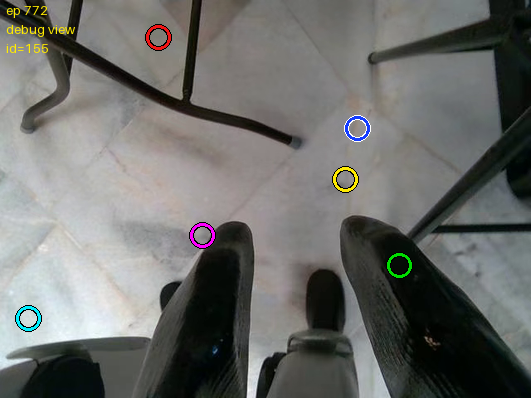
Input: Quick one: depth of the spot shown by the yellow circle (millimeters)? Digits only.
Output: 675
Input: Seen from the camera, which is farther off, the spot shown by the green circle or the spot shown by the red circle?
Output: spot shown by the red circle
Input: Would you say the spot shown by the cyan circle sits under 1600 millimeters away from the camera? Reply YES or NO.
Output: YES
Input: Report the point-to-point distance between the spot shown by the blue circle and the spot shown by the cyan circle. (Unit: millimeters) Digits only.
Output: 789
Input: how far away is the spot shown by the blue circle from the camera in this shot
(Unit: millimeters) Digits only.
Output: 690
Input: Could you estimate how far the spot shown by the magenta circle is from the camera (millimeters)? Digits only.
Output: 685
